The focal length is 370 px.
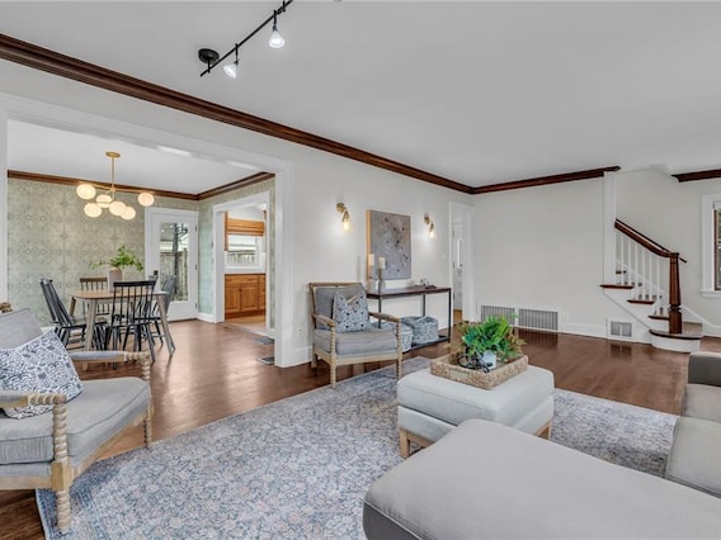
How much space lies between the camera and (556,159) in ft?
16.8

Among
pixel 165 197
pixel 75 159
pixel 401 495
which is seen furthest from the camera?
pixel 165 197

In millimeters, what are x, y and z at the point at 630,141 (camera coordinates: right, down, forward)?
(3070, -1471, 4368)

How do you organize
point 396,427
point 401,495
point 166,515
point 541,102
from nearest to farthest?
point 401,495 → point 166,515 → point 396,427 → point 541,102

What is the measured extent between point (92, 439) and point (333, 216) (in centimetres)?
332

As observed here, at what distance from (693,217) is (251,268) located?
7822 mm

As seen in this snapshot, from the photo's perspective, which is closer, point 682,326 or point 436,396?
point 436,396

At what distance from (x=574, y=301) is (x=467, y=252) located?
194cm

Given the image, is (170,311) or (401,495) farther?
(170,311)

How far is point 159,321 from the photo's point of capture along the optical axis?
4644mm

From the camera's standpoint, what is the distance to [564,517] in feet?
3.38

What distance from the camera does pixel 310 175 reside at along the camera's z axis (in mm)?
4189

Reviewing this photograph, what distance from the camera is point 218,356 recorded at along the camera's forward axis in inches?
173

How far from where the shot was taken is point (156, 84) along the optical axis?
2859 mm

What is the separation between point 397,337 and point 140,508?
2398 mm

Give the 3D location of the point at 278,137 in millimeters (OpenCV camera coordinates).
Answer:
(-865, -1388, 3829)

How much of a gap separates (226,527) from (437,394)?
1.20 meters

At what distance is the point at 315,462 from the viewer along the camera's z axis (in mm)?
2140

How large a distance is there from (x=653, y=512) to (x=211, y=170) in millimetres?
5551

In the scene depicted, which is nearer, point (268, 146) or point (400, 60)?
point (400, 60)

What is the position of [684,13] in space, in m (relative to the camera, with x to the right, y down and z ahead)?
(1.83, -1.45, 2.17)

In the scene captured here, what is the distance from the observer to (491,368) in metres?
2.24

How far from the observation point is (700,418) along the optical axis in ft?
6.09
